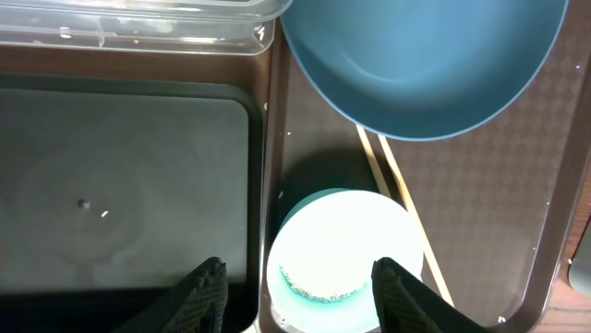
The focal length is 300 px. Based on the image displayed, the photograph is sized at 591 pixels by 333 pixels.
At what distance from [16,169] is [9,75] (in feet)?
0.215

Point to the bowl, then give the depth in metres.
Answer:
(342, 250), 0.267 metres

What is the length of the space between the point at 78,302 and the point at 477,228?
0.359 m

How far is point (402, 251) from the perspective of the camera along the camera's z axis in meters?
0.260

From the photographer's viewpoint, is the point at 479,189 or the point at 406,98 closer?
the point at 406,98

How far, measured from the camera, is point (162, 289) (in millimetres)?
251

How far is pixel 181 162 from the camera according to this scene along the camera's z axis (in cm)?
23.1

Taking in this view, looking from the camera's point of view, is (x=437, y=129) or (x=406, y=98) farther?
(x=406, y=98)

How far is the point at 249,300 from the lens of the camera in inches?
9.89

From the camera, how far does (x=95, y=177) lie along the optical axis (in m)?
0.223

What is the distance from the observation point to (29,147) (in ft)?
0.695

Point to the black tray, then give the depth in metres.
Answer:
(102, 215), 0.230 metres

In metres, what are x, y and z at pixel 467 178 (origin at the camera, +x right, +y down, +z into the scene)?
(0.156, 0.011, 0.275)

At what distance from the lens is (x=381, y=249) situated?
0.271 meters

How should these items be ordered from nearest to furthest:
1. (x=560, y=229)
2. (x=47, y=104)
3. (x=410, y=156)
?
(x=47, y=104), (x=410, y=156), (x=560, y=229)

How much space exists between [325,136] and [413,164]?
3.29 inches

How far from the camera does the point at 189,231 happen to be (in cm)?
24.4

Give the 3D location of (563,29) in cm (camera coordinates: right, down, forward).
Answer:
(23.1, -12.0, 25.9)

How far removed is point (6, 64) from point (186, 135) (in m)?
0.123
